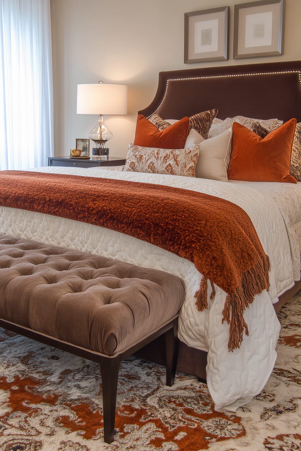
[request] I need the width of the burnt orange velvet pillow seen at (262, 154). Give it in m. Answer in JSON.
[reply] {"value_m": 0.45}
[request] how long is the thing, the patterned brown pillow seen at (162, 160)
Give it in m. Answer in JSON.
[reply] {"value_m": 0.49}
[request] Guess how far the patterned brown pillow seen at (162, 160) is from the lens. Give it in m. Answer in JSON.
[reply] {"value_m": 4.48}
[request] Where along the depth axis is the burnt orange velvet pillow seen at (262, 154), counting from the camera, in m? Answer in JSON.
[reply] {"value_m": 4.42}
